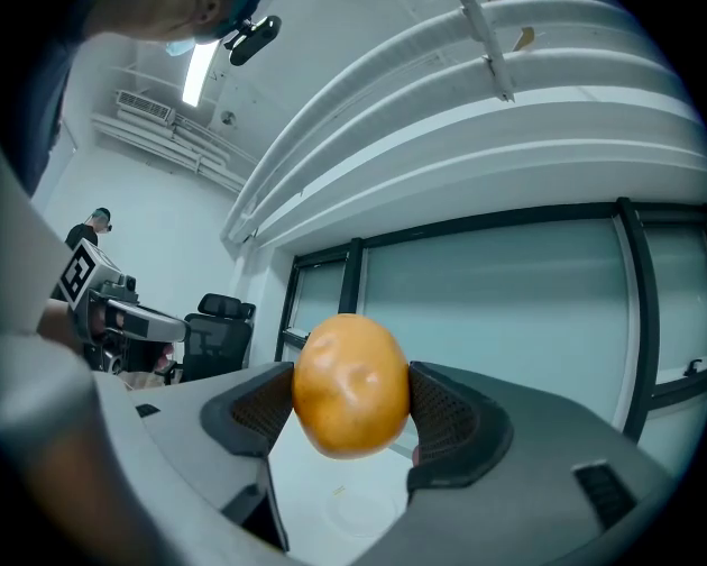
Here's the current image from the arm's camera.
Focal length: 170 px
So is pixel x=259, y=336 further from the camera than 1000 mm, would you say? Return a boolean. True
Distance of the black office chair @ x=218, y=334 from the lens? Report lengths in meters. 1.058
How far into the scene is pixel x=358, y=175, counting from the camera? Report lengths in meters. 0.936
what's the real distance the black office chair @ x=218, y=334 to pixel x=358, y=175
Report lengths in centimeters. 149.0
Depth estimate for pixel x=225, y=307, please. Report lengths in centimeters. 116.6
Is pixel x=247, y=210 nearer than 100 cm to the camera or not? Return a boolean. False
